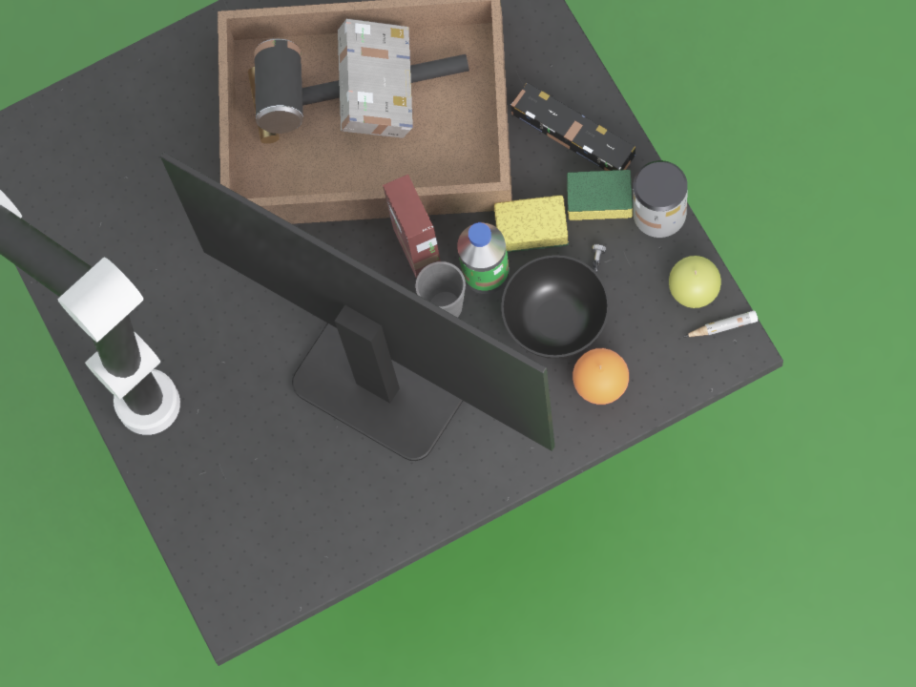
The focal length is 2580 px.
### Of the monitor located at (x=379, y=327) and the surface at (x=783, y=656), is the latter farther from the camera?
Yes.

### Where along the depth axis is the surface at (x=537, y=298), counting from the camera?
~3.56 m.

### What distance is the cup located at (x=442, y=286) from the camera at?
~3.56 m.

